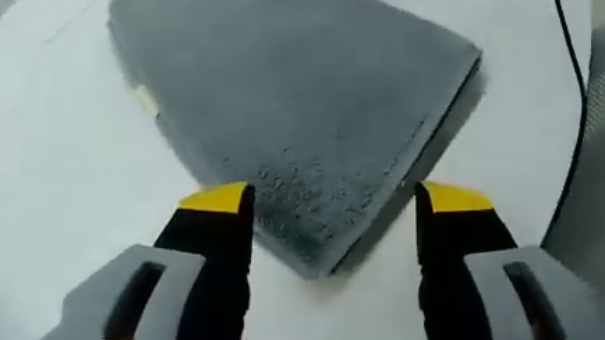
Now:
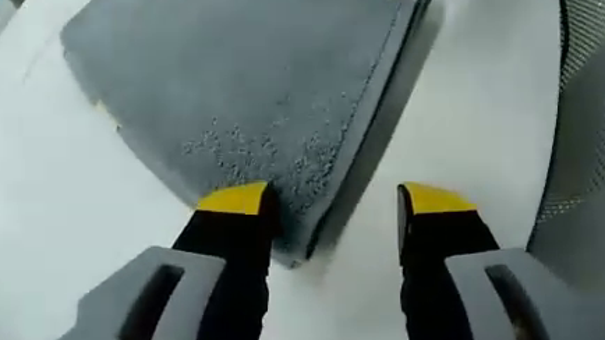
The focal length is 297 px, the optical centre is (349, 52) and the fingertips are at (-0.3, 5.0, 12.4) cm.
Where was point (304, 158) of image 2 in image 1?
[347, 188]
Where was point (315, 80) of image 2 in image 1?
[367, 123]
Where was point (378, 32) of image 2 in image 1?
[429, 93]
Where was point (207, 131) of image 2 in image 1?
[250, 142]
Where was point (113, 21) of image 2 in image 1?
[166, 8]
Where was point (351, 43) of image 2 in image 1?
[403, 96]
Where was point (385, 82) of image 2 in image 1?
[427, 140]
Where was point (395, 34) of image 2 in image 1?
[444, 98]
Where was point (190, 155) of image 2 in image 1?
[229, 161]
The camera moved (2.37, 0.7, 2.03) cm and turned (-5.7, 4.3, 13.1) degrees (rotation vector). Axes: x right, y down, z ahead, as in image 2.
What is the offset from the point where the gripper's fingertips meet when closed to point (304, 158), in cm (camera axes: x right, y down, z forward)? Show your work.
Same point in image 1: (347, 188)
Lens distortion: too large to triangulate
Depth ≈ 12.6 cm
Right of the camera ≈ -2.0 cm
Down from the camera ≈ 4.8 cm
From the fingertips = (right, down, depth) − fingertips = (-2.0, 4.8, 12.6) − (-0.3, 5.0, 12.4) = (-1.7, -0.2, 0.2) cm
Between the fingers? yes
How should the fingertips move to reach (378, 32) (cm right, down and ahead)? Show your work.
Same point in image 1: (429, 93)
Lens distortion: too large to triangulate
Depth ≈ 16.0 cm
Right of the camera = (x − centre x) × depth / focal length = (378 − 349) × 16.0 / 297 = 1.6 cm
Down from the camera = (y − centre y) × depth / focal length = (32 − 52) × 16.0 / 297 = -1.1 cm
From the fingertips = (right, down, depth) − fingertips = (1.6, -1.1, 16.0) − (-0.3, 5.0, 12.4) = (1.9, -6.1, 3.6) cm
Between the fingers? no
